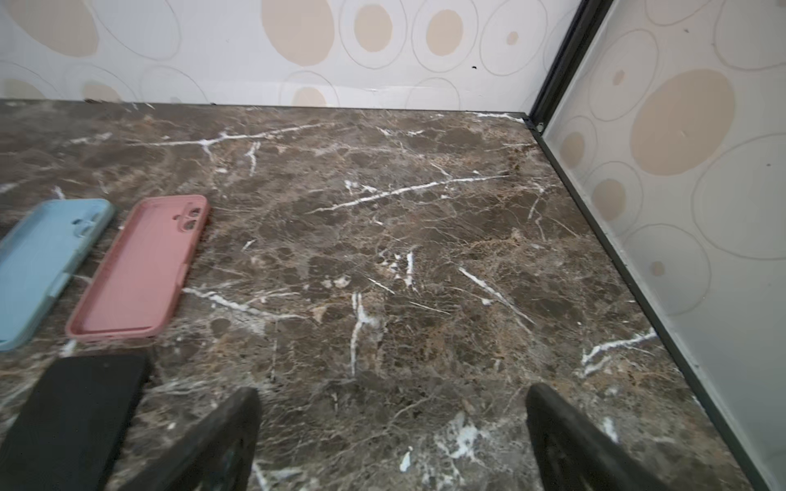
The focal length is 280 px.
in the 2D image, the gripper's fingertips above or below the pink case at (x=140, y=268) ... Below
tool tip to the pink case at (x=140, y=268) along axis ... 169 mm
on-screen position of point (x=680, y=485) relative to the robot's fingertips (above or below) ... Below
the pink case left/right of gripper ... Left
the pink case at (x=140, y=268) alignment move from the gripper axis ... Left: 244 mm, then down: 54 mm
